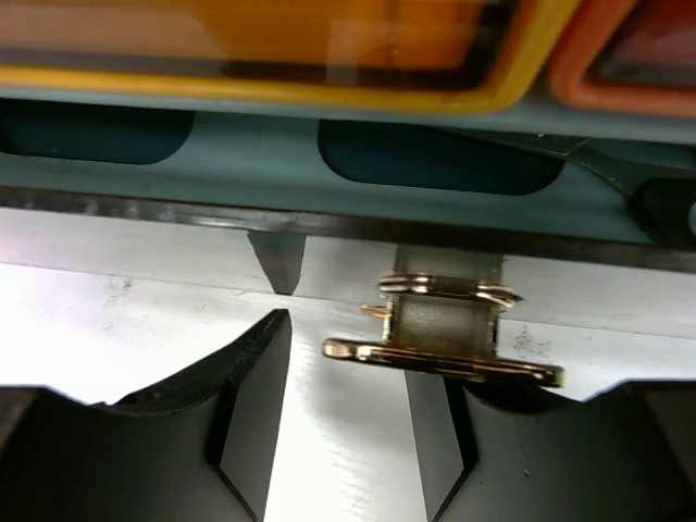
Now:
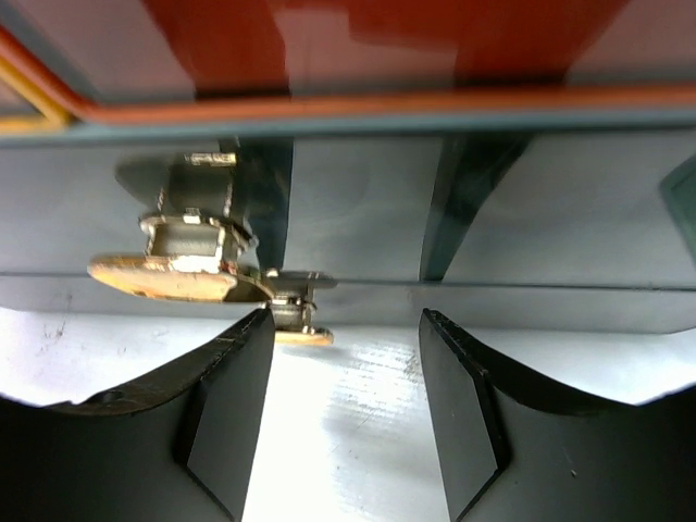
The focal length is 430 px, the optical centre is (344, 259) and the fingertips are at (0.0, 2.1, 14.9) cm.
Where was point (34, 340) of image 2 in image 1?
[99, 290]
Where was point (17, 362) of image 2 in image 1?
[82, 313]
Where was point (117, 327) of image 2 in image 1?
[194, 282]
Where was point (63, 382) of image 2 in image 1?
[136, 338]
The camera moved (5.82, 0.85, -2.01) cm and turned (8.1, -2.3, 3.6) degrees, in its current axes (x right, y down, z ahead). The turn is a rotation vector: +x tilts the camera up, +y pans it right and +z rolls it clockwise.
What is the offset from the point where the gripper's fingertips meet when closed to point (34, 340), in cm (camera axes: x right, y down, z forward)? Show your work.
Same point in image 1: (99, 290)
Lens distortion: small
Corrected for the turn = (99, 290) rotated by (-8.1, 2.3, -3.6) degrees = (120, 366)
Disparity in x = 120 − 34 = 86 px
Pixels from centre = 120 − 344 = -224 px
Depth = (focal length × move right − pixels from centre × move ahead) ÷ disparity = (430 × 5.82 − (-224) × (-2.01)) ÷ 86 = (2502.6 − 450.24) ÷ 86 = 2052.36 ÷ 86 = 23.9 cm
Right of the camera ≈ -17.5 cm
Down from the camera ≈ 4.6 cm
Offset = (right, down, depth) − fingertips = (-17.5, 4.6, 23.9) − (0.0, 2.1, 14.9) = (-17.5, 2.5, 9.0) cm
Between the fingers? no
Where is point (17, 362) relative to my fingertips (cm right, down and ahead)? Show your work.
Same point in image 1: (82, 313)
Lens distortion: small
Corrected for the turn = (82, 313) rotated by (-8.1, 2.3, -3.6) degrees = (103, 390)
Disparity in x = 103 − 17 = 86 px
Pixels from centre = 103 − 344 = -241 px
Depth = (focal length × move right − pixels from centre × move ahead) ÷ disparity = (430 × 5.82 − (-241) × (-2.01)) ÷ 86 = (2502.6 − 484.41) ÷ 86 = 2018.19 ÷ 86 = 23.5 cm
Right of the camera ≈ -18.1 cm
Down from the camera ≈ 5.7 cm
Offset = (right, down, depth) − fingertips = (-18.1, 5.7, 23.5) − (0.0, 2.1, 14.9) = (-18.1, 3.6, 8.6) cm
Between the fingers? no
